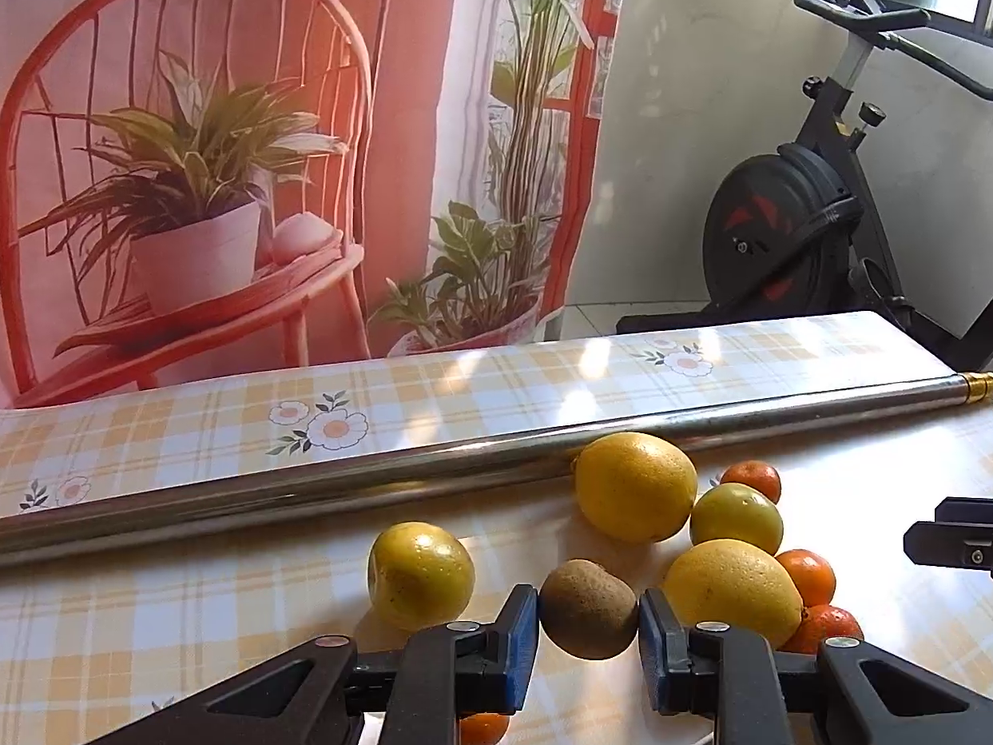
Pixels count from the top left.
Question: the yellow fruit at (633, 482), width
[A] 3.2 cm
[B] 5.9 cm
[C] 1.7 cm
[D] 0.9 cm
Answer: B

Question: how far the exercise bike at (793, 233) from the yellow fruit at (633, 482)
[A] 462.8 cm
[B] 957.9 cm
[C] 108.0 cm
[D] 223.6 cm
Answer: C

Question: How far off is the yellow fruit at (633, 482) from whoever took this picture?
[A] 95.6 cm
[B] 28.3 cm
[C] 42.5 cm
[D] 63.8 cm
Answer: B

